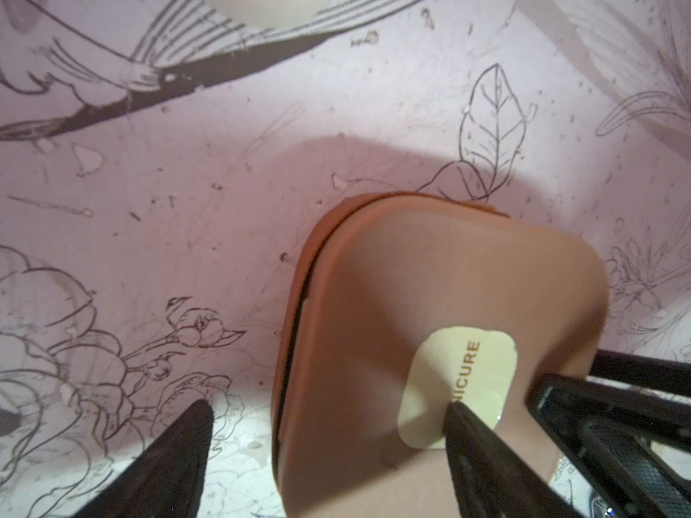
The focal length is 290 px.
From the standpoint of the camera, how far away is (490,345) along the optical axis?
96 millimetres

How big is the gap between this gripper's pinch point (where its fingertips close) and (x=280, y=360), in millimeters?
24

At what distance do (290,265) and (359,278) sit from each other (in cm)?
3.1

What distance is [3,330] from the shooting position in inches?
3.04

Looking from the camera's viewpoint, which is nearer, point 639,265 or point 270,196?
point 270,196

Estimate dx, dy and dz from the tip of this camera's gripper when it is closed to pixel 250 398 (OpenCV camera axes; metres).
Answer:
(-0.029, -0.002, 0.007)

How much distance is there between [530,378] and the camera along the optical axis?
0.105m

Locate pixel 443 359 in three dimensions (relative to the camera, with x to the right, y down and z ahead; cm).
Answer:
(3.0, 2.9, 9.1)

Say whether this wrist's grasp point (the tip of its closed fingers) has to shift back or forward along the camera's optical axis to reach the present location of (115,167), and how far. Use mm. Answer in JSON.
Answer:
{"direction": "back", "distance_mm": 18}

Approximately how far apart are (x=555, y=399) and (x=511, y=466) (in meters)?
0.045

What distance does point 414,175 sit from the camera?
0.105 meters

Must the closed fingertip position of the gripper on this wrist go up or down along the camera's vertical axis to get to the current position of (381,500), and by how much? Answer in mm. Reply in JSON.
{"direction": "down", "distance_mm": 28}

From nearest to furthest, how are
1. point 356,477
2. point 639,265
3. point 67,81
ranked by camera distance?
point 67,81, point 356,477, point 639,265

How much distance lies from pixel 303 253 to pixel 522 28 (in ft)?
0.359

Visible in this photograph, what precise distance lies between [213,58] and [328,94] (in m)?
0.034

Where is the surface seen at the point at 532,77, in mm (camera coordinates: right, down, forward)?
(70, -64, 112)

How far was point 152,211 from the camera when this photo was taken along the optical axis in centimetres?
8.3

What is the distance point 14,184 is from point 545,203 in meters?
0.179

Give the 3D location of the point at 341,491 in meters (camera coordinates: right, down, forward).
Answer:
(-0.001, 0.070, 0.094)

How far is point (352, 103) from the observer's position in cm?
9.4

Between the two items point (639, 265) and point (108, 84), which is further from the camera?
point (639, 265)

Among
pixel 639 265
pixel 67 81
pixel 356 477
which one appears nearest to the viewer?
pixel 67 81

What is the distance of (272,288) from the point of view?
98mm

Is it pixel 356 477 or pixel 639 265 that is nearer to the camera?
pixel 356 477

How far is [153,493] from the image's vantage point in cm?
6.3

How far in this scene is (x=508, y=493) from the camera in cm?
6.6
